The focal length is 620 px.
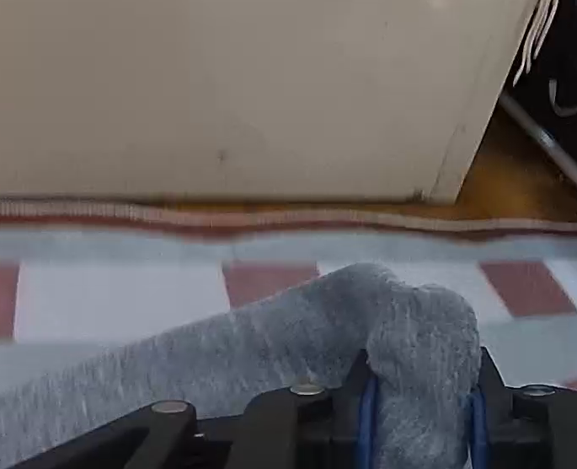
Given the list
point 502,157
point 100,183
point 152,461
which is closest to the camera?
point 152,461

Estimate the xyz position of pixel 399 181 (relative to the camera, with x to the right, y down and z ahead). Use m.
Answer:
(0.081, -0.039, 0.452)

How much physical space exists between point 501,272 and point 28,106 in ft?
1.162

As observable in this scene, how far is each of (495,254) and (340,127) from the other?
17.0 cm

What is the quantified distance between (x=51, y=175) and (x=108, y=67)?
0.079m

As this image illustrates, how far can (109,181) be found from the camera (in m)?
0.385

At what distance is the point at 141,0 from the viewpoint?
1.039 ft

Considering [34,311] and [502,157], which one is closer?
[34,311]

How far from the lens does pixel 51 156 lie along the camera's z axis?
361mm

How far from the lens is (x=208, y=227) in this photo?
1.339ft

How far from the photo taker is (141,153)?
14.96 inches

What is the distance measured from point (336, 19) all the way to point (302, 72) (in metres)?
0.038

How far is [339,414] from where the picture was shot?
3.83 inches

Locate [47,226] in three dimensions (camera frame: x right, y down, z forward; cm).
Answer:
(-15.4, -0.4, 37.6)

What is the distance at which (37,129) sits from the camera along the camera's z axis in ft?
1.139

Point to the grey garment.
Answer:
[37, 397]

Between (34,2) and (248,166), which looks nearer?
(34,2)

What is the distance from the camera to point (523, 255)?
48.1 centimetres
